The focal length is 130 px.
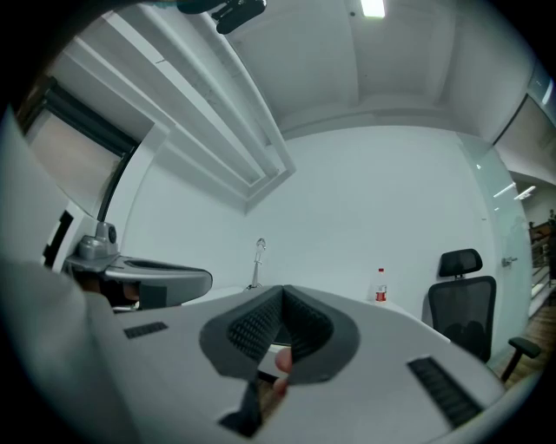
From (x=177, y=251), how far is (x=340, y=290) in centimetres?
109.6

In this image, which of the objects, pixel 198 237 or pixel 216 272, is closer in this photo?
pixel 198 237

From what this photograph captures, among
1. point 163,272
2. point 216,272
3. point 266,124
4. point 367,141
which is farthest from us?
point 367,141

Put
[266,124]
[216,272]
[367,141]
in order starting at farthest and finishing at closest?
1. [367,141]
2. [216,272]
3. [266,124]

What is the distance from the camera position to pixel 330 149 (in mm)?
1192

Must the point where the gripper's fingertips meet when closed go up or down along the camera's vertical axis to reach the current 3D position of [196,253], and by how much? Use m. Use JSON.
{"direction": "down", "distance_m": 0.178}

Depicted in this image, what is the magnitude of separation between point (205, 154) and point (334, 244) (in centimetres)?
124.5

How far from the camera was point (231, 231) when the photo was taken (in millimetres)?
1147

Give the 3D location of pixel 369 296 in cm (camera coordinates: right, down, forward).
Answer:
(59.9, 50.9, 70.4)

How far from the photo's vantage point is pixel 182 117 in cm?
69.1

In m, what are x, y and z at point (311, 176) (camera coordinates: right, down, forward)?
(0.294, -0.414, 1.179)

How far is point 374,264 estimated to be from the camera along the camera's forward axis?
75.7 cm

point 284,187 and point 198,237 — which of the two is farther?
point 284,187

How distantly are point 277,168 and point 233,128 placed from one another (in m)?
0.619

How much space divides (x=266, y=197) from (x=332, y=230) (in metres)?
0.719

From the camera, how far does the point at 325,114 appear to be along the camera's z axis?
160.8cm

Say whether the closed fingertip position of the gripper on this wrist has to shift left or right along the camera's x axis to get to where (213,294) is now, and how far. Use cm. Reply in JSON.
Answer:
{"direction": "left", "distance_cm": 43.8}

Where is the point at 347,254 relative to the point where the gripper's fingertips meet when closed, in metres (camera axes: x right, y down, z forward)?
(0.487, 0.190, 0.746)

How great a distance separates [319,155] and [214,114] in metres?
1.028

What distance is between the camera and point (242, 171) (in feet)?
4.370

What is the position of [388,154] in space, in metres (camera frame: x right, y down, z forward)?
(0.999, -0.605, 0.925)

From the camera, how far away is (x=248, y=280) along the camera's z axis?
109.4 centimetres

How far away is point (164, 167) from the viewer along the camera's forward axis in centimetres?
63.1

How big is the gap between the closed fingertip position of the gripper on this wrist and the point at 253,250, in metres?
1.116

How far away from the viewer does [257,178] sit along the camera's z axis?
145.6 cm

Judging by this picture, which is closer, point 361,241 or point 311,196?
point 361,241

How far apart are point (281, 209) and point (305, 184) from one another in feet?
1.069
